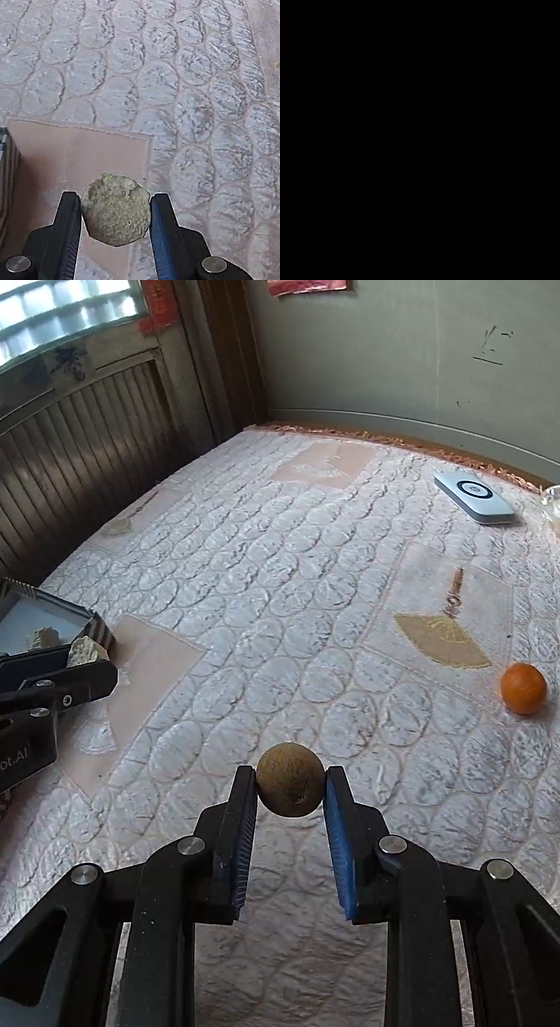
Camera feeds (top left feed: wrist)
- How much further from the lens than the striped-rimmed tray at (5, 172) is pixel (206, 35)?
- 4 inches
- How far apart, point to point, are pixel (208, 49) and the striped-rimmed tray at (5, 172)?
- 7 inches
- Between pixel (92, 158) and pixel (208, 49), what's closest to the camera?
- pixel (92, 158)
